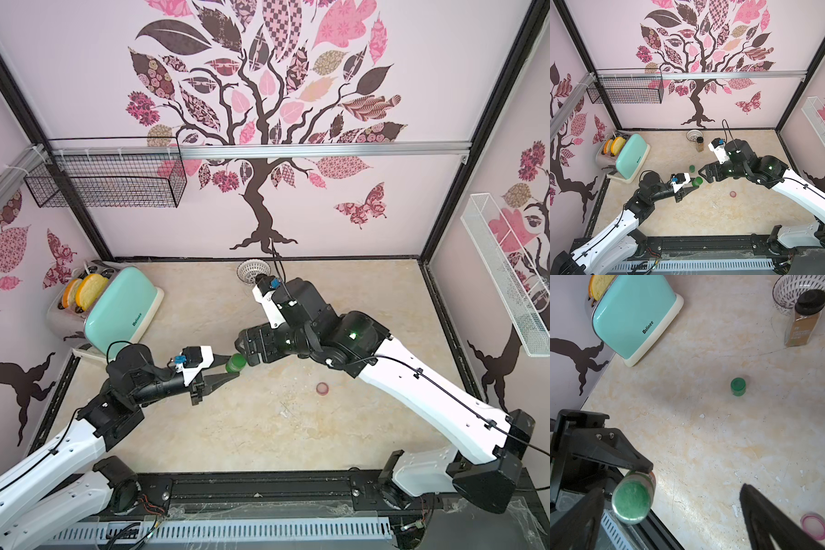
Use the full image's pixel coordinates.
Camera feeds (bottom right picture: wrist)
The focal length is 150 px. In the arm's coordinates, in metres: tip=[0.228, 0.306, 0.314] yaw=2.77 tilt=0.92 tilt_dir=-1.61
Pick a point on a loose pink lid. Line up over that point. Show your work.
Loose pink lid: at (814, 526)
Spot straight below the gripper: (723, 480)
Offset right in the image: about 0.144 m
Offset up in the image: about -0.065 m
Image right, in the arm's axes = (cos(yaw), sin(yaw)) = (cos(2.77), sin(2.77)) = (-0.932, 0.363)
Image up, in the arm's axes = (-sin(yaw), cos(yaw)) = (-0.363, -0.932)
Move = offset right * image right + offset up * image up = 0.144 * (-0.932, 0.363) + (-0.065) * (-0.363, -0.932) = (-0.111, 0.113) m
New position = tip + move = (0.228, 0.306) + (-0.111, 0.113) = (0.117, 0.419) m
Length of the move = sqrt((-0.111)^2 + 0.113^2) = 0.158 m
Lined up before moving (within 0.02 m)? 0.158 >= 0.02, so no
